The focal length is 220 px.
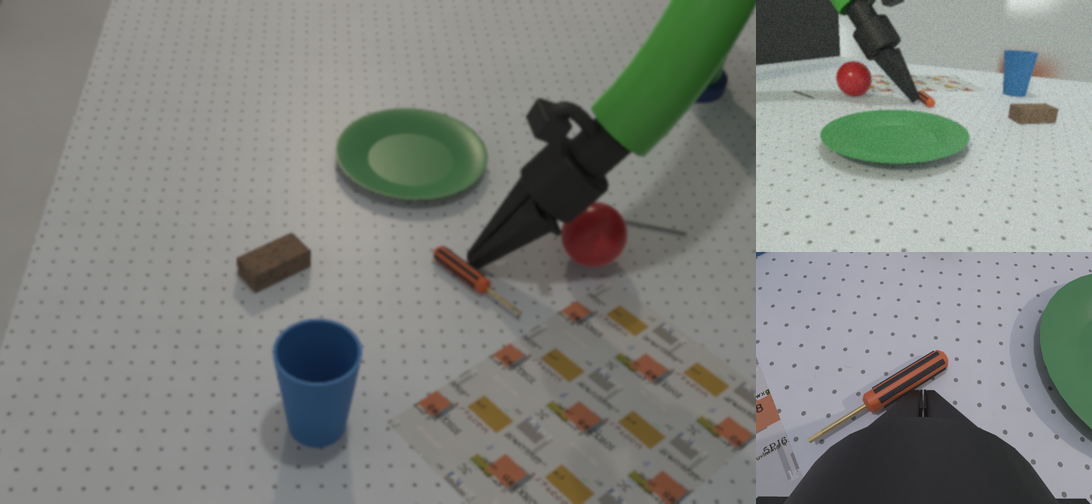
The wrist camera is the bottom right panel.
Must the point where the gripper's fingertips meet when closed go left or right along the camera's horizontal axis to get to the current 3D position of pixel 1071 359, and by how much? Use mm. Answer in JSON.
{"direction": "right", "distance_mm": 120}

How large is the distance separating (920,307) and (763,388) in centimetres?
14.8

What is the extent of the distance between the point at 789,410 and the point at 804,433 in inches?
0.87

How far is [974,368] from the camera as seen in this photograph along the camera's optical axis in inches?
7.13

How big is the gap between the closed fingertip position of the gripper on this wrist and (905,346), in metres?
0.050

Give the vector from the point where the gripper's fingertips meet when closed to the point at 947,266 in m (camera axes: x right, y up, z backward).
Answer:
(0.025, 0.130, -0.058)

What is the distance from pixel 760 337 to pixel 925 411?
6.45 inches

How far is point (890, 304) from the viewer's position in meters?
0.204

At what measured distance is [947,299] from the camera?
0.207m

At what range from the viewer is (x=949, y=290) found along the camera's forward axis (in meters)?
0.211

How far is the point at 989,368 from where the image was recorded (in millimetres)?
181

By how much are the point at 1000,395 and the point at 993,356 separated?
3.5 cm

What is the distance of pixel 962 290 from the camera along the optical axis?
211 mm

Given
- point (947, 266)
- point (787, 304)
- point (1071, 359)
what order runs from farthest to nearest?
point (947, 266) > point (787, 304) > point (1071, 359)

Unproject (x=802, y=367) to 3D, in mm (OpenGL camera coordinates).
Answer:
(-100, 8, -179)

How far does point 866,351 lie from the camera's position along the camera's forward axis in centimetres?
18.5

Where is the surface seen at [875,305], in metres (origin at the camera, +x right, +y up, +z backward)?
(-0.045, 0.068, -0.203)

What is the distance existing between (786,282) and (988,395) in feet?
0.712

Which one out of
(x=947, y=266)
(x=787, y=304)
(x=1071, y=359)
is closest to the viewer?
(x=1071, y=359)

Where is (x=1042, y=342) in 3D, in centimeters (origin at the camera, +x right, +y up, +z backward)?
(9.5, 2.8, -17.3)

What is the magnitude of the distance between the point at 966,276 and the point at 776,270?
0.623 ft

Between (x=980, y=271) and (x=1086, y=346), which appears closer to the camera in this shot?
(x=1086, y=346)

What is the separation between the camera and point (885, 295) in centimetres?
20.7

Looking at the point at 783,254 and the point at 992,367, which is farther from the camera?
the point at 783,254

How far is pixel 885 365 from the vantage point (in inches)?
7.11
